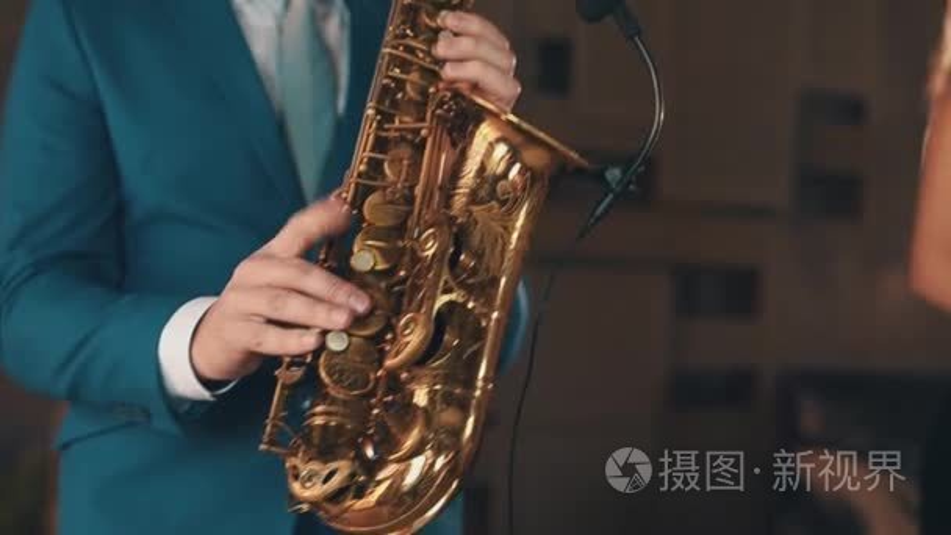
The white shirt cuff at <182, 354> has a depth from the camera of 1.6 metres.
